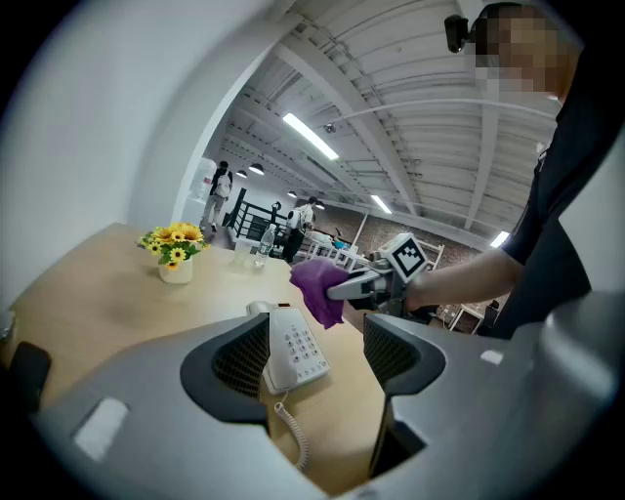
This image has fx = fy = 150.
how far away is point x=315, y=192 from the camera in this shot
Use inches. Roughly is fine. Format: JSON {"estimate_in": 225}
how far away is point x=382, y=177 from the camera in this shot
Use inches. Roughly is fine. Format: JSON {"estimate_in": 136}
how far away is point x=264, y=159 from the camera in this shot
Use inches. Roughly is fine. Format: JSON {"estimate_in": 192}
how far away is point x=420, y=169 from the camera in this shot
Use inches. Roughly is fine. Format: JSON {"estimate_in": 91}
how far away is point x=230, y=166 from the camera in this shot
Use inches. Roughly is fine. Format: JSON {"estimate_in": 189}
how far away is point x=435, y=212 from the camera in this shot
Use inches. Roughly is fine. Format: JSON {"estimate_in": 136}
